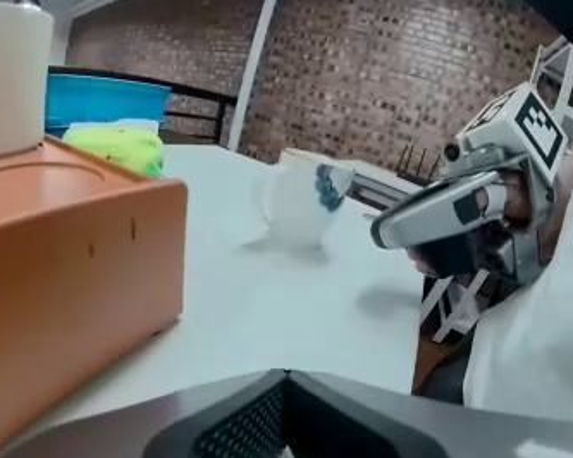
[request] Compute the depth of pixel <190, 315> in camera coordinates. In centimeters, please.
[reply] 14.9
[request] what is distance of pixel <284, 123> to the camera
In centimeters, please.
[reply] 229.0
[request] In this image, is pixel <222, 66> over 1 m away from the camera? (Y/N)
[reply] Y
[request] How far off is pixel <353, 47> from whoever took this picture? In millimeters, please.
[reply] 1844
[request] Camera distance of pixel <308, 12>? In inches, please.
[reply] 75.5
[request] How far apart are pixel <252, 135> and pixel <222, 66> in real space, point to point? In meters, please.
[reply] 0.852
